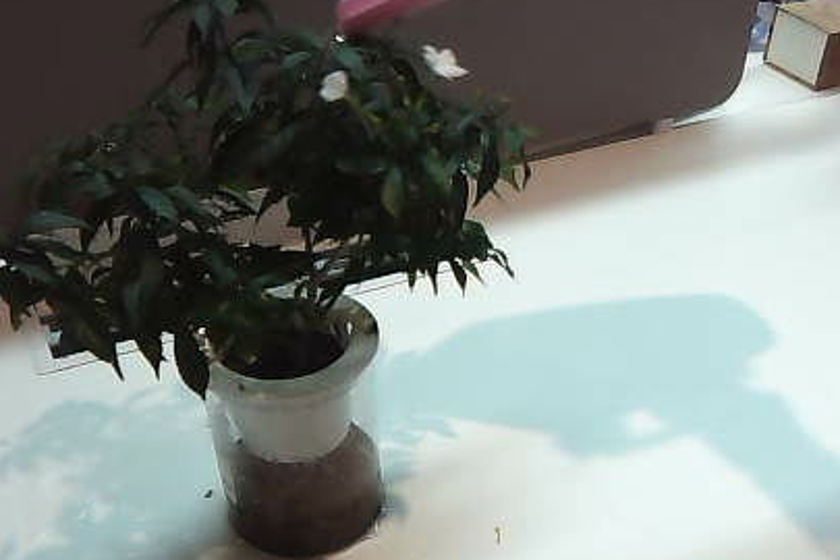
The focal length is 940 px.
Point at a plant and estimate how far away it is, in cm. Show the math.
Pixel: (330, 131)
Edges: (189, 386), (302, 33)
Span in pixels = sqrt((302 - 189)^2 + (386 - 33)^2) = 371 px
Physical span: about 16.7 cm
Distance = focal length * physical span / span in pixels = 940 * 16.7 / 371 = 42.3 cm
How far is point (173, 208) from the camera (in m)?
0.400
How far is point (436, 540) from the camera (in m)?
0.617
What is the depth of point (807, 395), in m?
0.754
